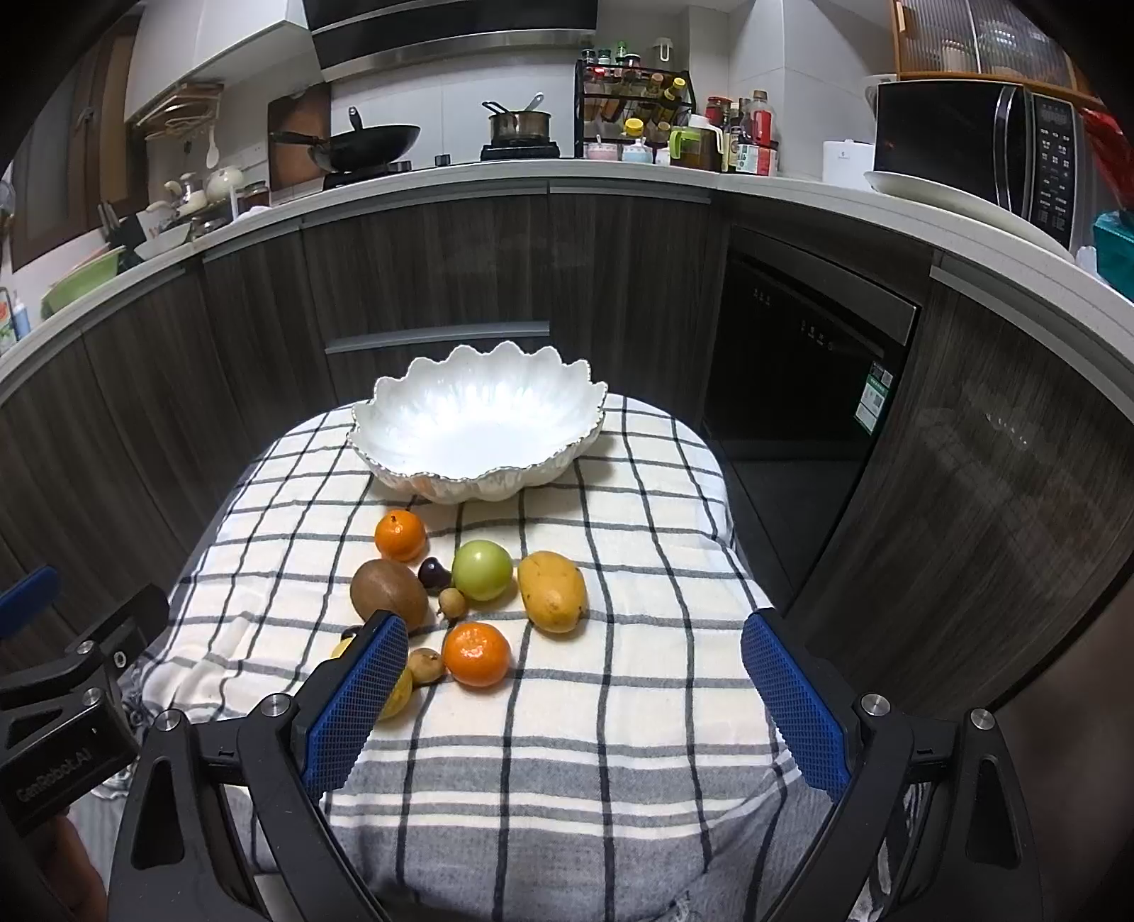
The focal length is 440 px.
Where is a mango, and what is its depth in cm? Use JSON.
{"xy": [553, 590], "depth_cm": 31.0}
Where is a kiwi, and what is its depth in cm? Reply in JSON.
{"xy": [383, 584], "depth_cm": 29.4}
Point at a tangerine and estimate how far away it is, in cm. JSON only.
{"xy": [478, 654], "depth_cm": 26.9}
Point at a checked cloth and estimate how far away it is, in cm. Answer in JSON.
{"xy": [624, 776], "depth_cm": 23.2}
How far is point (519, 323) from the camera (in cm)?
98.2
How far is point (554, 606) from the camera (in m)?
0.302
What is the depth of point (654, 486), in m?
0.454
